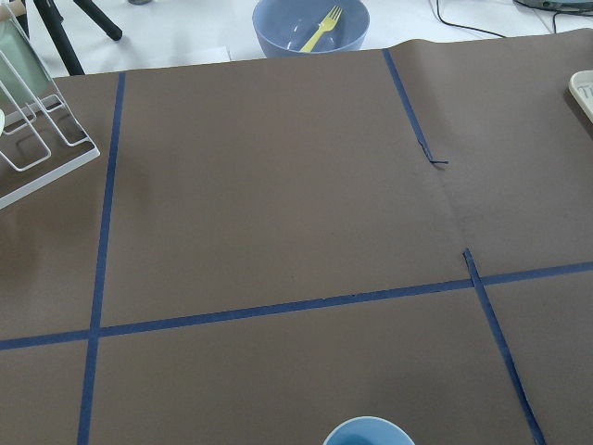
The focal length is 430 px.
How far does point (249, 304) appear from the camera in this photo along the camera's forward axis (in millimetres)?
449

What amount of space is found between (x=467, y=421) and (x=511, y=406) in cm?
4.6

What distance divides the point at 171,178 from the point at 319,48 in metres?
0.397

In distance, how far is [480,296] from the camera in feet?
1.492

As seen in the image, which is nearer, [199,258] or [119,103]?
[199,258]

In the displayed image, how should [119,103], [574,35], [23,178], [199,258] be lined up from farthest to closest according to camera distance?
[574,35]
[119,103]
[23,178]
[199,258]

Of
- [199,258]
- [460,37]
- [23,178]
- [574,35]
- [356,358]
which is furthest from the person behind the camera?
[460,37]

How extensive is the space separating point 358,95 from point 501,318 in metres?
0.351

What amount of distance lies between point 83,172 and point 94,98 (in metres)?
0.132

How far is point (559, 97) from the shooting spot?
2.011 ft

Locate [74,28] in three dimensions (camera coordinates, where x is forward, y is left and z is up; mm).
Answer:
(850, 440, 390)

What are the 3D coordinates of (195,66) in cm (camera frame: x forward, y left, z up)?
(64.1, 15.2, 23.6)

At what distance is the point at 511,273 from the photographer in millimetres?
468

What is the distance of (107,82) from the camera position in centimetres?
62.1

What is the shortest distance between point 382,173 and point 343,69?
197 millimetres

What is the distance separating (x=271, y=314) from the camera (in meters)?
0.443

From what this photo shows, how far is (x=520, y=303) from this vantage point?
0.450 metres

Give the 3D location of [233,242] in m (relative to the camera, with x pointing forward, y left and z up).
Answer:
(0.487, 0.072, -0.020)

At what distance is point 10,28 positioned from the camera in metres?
0.441

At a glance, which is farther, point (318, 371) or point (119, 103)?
point (119, 103)

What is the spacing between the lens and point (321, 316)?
17.40 inches

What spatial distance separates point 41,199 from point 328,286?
1.171ft

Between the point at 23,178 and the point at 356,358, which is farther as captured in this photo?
the point at 23,178
